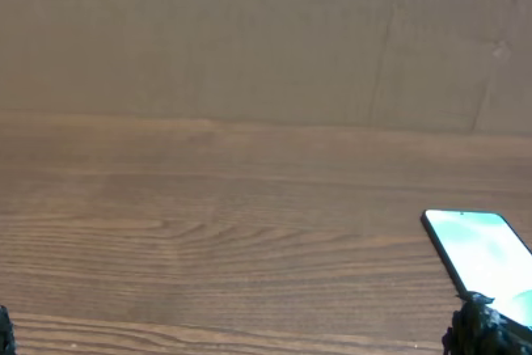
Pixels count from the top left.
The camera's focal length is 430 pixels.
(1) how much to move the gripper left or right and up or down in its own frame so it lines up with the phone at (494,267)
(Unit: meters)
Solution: 0.226 m to the right, 0.147 m down
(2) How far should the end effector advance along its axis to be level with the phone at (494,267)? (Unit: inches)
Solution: 8.2 in
